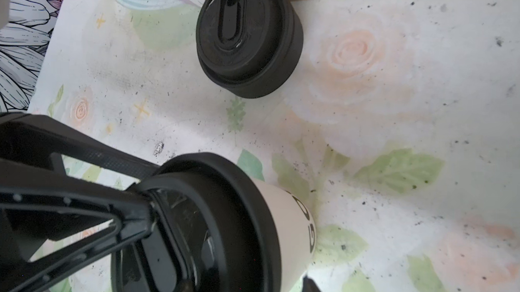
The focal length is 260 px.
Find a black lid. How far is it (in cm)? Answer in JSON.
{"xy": [250, 28], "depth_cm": 19.4}
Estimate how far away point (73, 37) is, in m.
0.424
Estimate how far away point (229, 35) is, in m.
0.202
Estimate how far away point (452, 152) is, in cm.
16.3
